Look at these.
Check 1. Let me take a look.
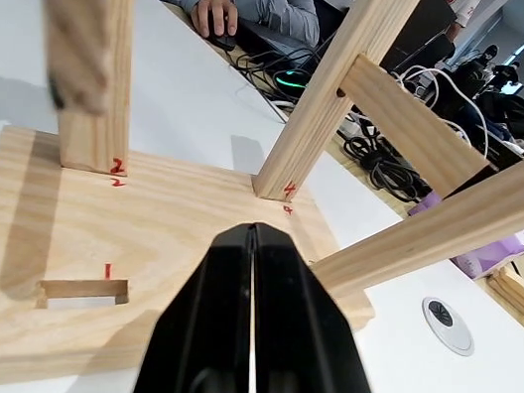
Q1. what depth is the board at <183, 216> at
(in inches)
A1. 7.1 inches

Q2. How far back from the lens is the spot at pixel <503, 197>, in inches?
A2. 4.2 inches

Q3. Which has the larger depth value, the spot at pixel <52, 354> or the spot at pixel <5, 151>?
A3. the spot at pixel <5, 151>

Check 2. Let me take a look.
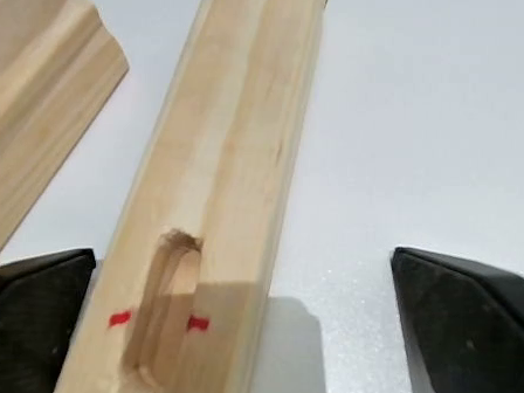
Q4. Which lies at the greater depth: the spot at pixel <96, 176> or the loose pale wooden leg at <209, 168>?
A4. the spot at pixel <96, 176>

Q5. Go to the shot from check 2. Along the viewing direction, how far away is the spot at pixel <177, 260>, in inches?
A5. 3.3 inches

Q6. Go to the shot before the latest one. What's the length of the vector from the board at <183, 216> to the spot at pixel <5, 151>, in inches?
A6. 3.8 inches

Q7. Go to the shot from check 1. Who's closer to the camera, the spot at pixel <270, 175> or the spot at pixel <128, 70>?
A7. the spot at pixel <128, 70>

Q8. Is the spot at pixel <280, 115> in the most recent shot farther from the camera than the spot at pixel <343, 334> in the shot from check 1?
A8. yes

